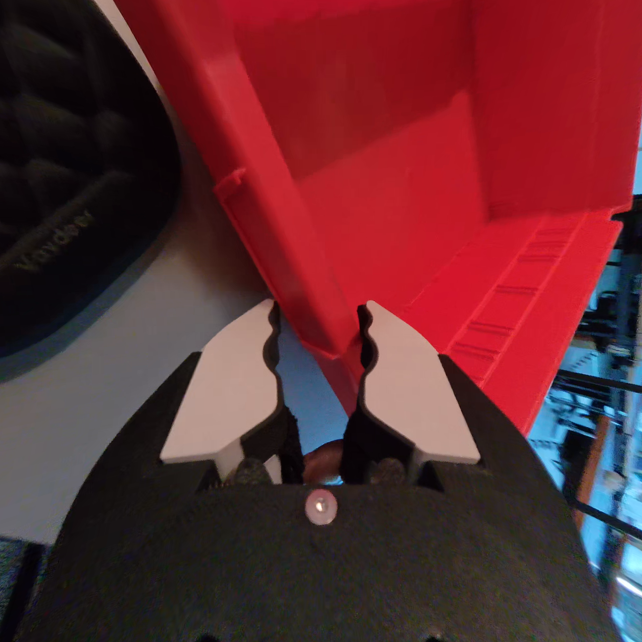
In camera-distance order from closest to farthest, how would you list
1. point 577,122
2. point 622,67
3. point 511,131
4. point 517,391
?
point 517,391 < point 622,67 < point 577,122 < point 511,131

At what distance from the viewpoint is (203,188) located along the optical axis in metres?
0.122

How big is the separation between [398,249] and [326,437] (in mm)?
147

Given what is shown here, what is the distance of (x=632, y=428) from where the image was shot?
2.743 meters

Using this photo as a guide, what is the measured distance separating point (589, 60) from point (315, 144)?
8.74 inches

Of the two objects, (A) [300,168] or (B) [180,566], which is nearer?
(B) [180,566]

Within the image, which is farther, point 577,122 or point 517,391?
point 577,122

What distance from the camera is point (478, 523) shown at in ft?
0.158

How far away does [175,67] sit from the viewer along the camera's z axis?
7.5cm

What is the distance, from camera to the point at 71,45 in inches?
3.05

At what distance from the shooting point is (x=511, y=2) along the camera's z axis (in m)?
0.201

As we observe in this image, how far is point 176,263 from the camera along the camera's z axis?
0.120 metres

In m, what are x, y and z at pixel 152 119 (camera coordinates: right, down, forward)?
(-0.060, -0.072, 0.096)

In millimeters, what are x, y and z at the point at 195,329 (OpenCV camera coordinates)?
(-60, 4, 128)

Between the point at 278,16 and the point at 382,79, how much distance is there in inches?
2.96

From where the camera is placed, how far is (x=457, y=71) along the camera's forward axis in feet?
0.706

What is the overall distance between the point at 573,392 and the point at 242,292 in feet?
14.427

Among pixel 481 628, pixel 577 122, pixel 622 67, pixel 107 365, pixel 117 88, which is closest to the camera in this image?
pixel 481 628

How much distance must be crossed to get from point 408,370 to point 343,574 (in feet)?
0.181

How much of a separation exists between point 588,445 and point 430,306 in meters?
1.375

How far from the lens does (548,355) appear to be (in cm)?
15.4

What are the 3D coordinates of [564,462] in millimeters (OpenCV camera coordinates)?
(1001, 579, 1113)

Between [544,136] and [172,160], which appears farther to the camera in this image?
[544,136]
